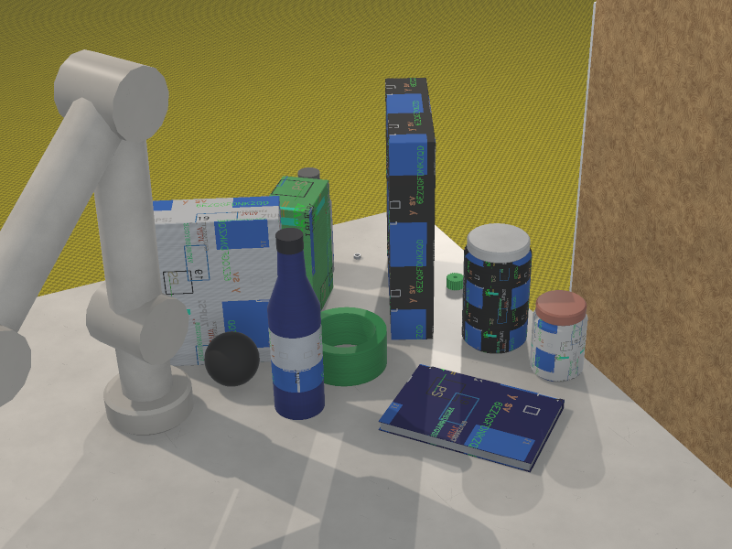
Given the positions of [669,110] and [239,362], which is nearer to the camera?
[239,362]

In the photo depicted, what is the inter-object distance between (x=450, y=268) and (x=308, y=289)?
40.1cm

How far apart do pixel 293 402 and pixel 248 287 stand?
0.506ft

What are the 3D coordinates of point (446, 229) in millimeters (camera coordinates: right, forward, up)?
(234, 3310, 131)

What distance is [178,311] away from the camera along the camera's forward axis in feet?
4.200

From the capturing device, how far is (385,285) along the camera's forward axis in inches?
62.48

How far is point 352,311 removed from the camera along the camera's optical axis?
1.444 meters

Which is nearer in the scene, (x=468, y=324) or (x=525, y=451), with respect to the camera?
(x=525, y=451)

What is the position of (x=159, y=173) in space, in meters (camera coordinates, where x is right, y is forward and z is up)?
(-0.661, 3.665, 0.324)

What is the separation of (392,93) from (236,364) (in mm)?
399

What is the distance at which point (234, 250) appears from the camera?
1.351m

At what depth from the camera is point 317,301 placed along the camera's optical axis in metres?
1.282

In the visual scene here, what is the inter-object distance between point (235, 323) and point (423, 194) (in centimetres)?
27.9

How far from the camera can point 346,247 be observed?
5.517 ft

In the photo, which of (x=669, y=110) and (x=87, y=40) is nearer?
(x=669, y=110)

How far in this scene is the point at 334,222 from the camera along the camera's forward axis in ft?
11.012

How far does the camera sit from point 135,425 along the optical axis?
4.281ft
